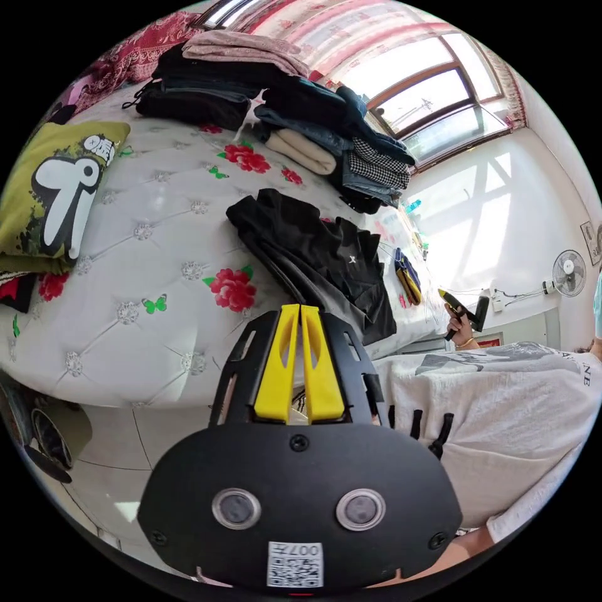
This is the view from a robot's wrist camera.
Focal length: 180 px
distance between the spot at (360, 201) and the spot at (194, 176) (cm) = 65
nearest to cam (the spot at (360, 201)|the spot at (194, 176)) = spot at (194, 176)
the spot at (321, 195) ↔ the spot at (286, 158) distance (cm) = 19
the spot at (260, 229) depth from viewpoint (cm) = 31
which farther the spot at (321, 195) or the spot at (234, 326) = spot at (321, 195)
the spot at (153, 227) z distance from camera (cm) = 21
